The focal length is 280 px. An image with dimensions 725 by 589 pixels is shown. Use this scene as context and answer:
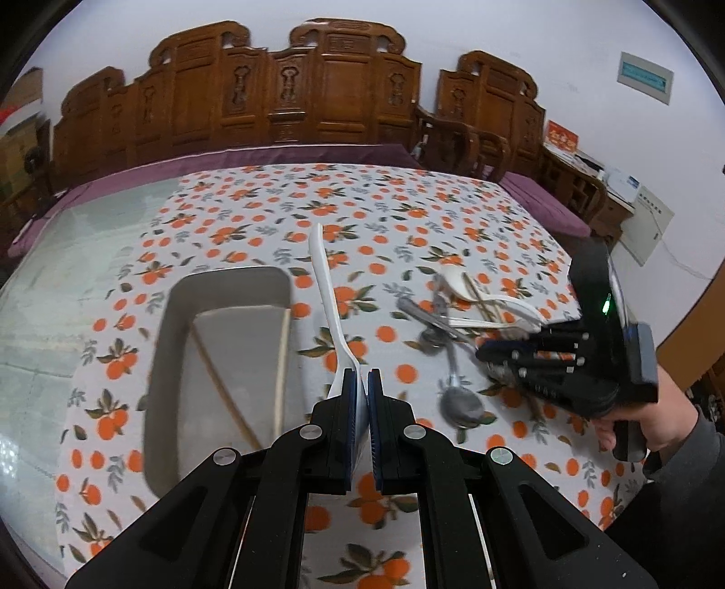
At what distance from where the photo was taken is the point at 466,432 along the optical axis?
0.733ft

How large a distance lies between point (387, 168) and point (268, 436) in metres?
0.63

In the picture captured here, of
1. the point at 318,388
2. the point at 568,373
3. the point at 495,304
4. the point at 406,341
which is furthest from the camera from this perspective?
the point at 495,304

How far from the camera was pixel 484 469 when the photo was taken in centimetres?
6.2

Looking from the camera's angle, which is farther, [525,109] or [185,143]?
[525,109]

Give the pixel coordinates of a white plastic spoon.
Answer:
(327, 295)

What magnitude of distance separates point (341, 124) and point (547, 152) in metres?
1.15

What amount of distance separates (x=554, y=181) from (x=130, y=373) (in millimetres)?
1766

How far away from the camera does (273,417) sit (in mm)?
212

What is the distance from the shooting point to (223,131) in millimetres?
944

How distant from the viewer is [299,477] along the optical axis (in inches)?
2.31

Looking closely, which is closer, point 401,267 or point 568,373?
point 568,373

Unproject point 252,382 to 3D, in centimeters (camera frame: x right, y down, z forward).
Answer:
(-9.8, 6.6, 22.9)

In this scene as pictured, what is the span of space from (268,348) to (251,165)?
867mm

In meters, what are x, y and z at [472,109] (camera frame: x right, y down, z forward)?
(0.559, -1.005, 1.065)

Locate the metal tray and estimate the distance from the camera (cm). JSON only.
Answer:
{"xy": [168, 345], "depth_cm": 20.3}

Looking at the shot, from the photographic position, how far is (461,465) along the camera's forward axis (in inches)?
2.41

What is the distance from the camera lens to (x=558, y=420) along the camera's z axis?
0.23m

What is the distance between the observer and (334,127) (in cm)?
104.6

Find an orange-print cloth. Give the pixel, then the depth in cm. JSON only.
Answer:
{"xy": [363, 213], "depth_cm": 45.0}
